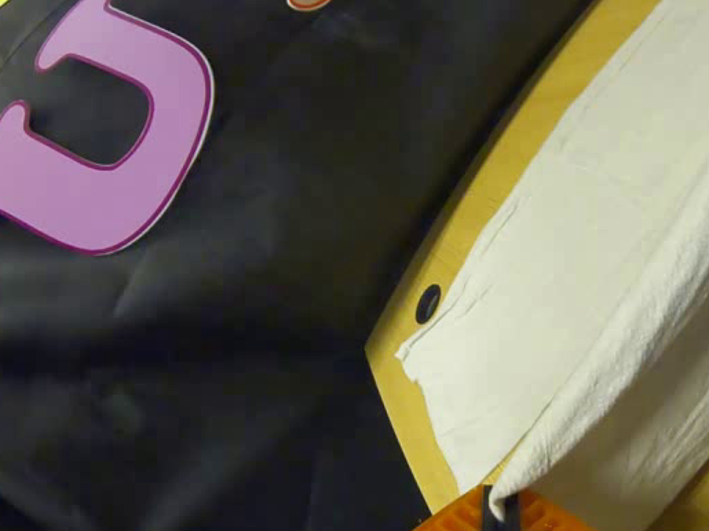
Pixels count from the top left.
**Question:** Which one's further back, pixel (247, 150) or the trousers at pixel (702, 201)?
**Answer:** Pixel (247, 150).

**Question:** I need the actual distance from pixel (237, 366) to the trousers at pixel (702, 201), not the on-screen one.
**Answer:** 616 mm.

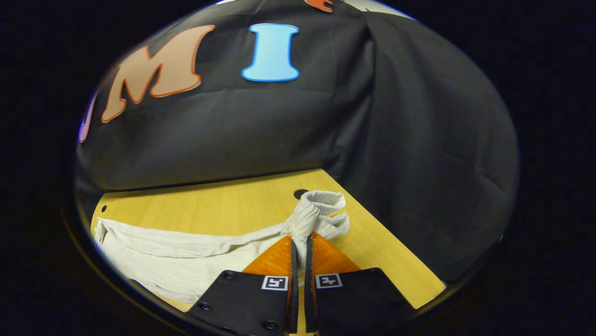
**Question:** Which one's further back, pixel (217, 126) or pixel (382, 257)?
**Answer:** Pixel (217, 126).

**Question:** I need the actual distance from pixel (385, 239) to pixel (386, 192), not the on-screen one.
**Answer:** 329 mm.

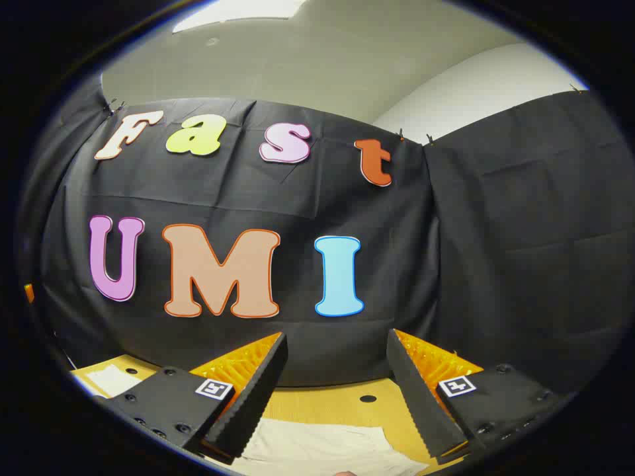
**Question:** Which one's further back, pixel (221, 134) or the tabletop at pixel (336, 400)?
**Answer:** Pixel (221, 134).

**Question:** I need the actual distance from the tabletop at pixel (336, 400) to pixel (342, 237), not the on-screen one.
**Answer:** 645 mm.

